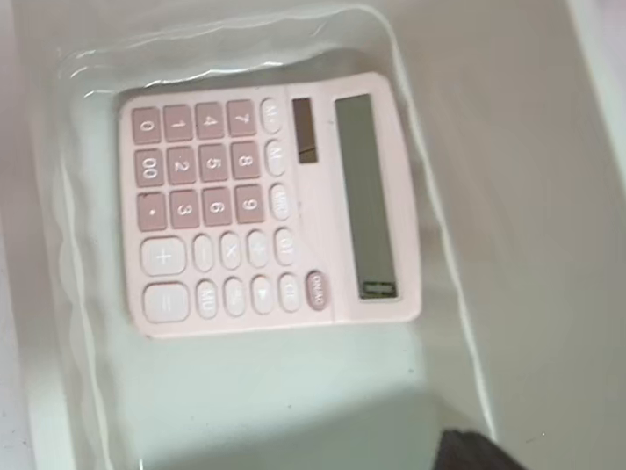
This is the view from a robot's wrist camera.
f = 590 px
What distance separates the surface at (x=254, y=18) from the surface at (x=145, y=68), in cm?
approx. 6.5 cm
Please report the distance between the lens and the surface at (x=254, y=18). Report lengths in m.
approx. 0.290 m
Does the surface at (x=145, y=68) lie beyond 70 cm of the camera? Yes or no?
no
